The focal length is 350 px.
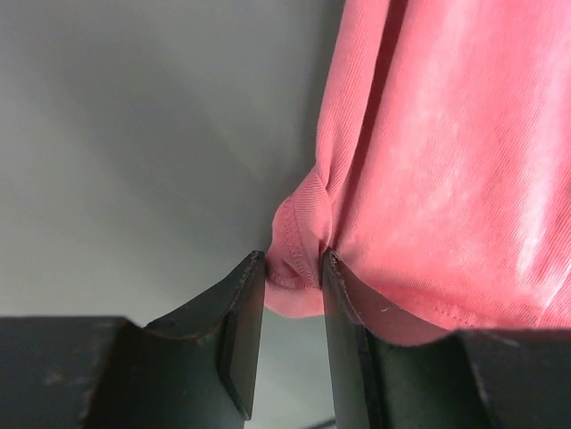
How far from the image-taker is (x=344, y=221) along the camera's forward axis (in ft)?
0.456

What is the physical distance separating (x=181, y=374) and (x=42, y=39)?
0.119 meters

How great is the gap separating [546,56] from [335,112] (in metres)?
0.066

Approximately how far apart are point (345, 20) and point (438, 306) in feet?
0.398

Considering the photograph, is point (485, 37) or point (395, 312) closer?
point (395, 312)

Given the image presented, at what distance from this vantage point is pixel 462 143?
124mm

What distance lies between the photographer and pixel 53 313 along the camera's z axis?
0.190 metres

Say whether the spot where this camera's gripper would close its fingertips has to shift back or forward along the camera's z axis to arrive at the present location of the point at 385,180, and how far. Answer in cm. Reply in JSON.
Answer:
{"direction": "back", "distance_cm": 1.9}

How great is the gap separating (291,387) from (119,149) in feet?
0.544

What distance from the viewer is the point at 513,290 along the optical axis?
14.8 cm

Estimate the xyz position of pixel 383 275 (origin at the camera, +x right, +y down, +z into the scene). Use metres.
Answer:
(0.040, 0.026, 0.150)

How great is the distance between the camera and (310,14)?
10.1 centimetres

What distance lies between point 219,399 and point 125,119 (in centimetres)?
10.1

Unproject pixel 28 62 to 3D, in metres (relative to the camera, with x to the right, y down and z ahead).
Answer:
(-0.088, -0.051, 0.116)

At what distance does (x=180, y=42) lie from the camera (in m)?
0.108

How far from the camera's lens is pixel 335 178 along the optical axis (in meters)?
0.128

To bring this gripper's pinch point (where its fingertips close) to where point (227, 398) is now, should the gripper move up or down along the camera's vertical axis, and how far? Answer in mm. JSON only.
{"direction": "down", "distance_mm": 19}

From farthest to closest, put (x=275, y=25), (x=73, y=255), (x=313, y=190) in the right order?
(x=73, y=255)
(x=313, y=190)
(x=275, y=25)

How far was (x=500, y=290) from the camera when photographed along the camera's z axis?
0.148 metres

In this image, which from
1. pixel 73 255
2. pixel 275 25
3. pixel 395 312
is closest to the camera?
pixel 395 312

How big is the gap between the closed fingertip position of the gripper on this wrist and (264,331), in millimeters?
56

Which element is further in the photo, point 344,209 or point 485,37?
point 344,209

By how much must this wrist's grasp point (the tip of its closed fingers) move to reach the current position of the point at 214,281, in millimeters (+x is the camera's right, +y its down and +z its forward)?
(-37, 12, 17)

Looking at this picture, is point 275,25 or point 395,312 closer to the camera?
point 395,312

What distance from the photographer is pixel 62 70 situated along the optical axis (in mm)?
116

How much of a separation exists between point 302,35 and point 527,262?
12.5cm

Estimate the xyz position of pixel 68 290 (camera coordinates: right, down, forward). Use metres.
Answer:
(-0.115, 0.039, 0.179)
